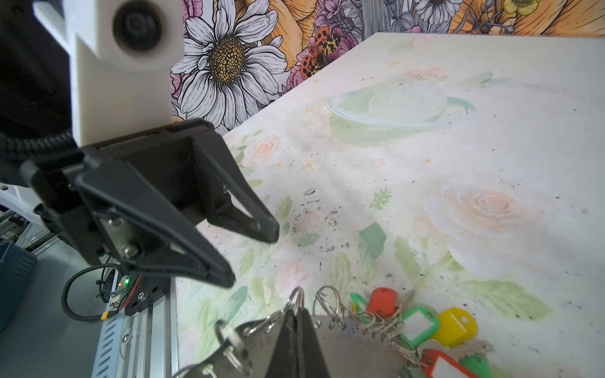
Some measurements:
[request] Between the spot at pixel [518, 365] and the spot at pixel [544, 315], how far is it?
a. 1.7 inches b. 0.4 inches c. 1.1 inches d. 0.7 inches
[reply] a
[request] The spot at pixel [339, 13] from the spot at pixel [353, 209], distance?
a. 41.2 inches b. 70.4 inches c. 24.2 inches
[reply] c
[request] What's the straight distance from the spot at pixel [265, 366] over to the spot at pixel [477, 202]?
a. 40.8 inches b. 10.2 inches c. 81.8 inches d. 20.4 inches
[reply] b
[request] In terms of distance from the camera, does the spot at pixel [265, 366] exceed the spot at pixel [477, 202]?
a. No b. Yes
[reply] a
[request] depth from camera for the spot at pixel [353, 209]
a. 11.3 inches b. 18.5 inches c. 30.4 inches
[reply] a
